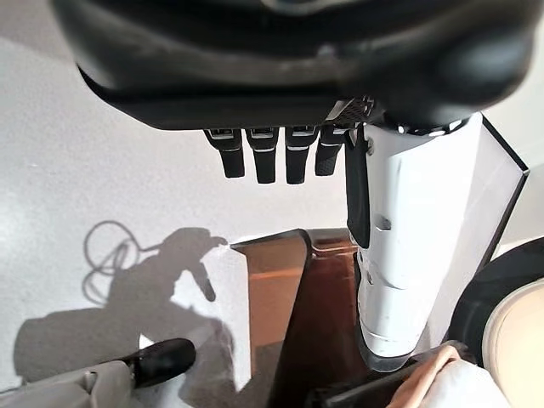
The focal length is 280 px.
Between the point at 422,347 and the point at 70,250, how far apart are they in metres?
0.903

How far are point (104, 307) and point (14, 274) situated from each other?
15.4 centimetres

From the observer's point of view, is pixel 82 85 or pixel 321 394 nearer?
pixel 321 394

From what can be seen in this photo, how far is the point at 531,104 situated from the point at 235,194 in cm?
145.4

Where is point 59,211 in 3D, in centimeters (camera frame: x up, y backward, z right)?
(-2.2, -52.2, -41.9)

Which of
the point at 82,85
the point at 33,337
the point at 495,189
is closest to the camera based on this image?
the point at 33,337

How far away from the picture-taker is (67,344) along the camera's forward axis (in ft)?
1.503

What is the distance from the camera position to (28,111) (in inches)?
22.16

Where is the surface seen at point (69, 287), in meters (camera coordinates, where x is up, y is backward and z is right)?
(-0.157, -0.486, -0.373)

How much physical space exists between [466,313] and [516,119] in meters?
1.273

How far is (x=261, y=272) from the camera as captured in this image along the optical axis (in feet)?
2.089

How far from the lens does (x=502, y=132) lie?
1377 mm

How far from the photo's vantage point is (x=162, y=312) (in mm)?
529

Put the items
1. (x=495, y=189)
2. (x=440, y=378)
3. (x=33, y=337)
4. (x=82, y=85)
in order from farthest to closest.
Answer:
(x=495, y=189), (x=82, y=85), (x=33, y=337), (x=440, y=378)

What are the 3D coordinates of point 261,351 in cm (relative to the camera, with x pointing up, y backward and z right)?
(-32.0, -57.4, -3.6)

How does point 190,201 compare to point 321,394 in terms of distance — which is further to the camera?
point 190,201

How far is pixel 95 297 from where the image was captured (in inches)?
19.51

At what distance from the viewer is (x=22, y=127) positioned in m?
0.549

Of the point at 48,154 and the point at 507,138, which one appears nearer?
the point at 48,154

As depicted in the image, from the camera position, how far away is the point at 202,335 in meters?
0.542

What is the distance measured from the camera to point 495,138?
1420 millimetres

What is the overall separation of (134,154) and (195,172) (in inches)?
5.37

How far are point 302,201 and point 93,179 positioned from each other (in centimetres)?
49.3
